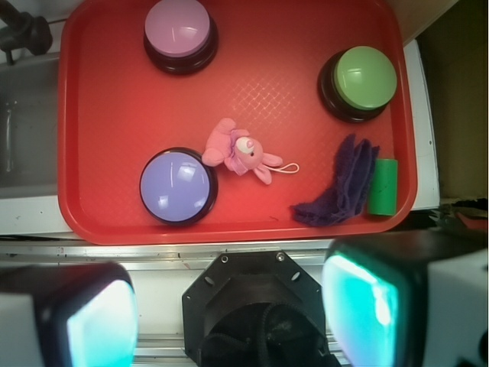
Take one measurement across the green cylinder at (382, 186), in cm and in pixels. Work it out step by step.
Actual size ≈ 6.0 cm
Edges: (382, 215), (383, 159)
Apparent size = sqrt((383 - 382)^2 + (215 - 159)^2) = 56 px
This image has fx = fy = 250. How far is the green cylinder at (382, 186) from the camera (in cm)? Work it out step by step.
Depth = focal length * actual size / apparent size = 250 * 6.0 / 56 = 26.8 cm
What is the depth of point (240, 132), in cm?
26.1
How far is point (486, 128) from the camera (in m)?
0.240
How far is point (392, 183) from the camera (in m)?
0.265
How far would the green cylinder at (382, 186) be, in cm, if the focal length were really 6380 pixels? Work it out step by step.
Depth = focal length * actual size / apparent size = 6380 * 6.0 / 56 = 683.6 cm
